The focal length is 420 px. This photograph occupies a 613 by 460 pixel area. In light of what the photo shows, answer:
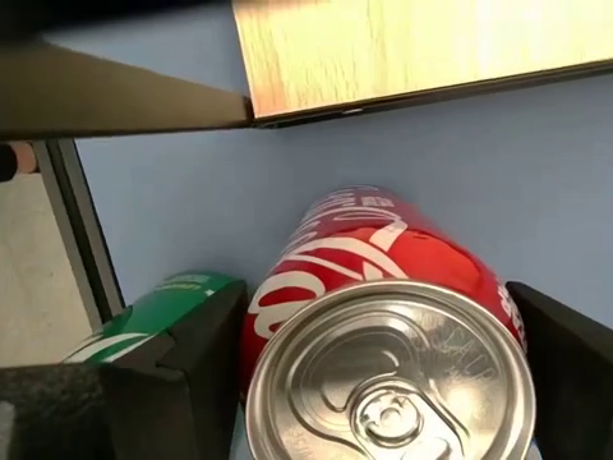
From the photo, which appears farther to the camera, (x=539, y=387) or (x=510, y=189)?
(x=510, y=189)

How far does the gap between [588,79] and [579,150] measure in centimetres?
2.8

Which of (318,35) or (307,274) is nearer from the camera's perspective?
(307,274)

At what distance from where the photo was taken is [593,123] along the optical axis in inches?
6.34

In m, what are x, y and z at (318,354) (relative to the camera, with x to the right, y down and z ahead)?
(0.002, 0.022, 0.073)

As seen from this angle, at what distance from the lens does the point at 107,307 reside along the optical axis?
202 mm

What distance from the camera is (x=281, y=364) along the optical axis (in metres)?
0.073

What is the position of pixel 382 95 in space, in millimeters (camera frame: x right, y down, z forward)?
(22, -39, 119)

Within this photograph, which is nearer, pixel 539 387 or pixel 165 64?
pixel 539 387

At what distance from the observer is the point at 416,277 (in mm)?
76

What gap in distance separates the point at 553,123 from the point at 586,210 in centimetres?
4.0

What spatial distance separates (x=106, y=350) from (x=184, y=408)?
8.4 cm

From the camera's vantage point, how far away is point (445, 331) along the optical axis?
0.233 feet

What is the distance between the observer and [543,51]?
0.111 m

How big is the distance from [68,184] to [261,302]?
0.149 meters

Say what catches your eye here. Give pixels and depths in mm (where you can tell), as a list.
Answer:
- blue tabletop (593, 192): 165 mm
- red cola can (374, 345): 72 mm
- green can (165, 318)

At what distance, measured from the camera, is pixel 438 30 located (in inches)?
4.45

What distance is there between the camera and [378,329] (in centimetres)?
7.2
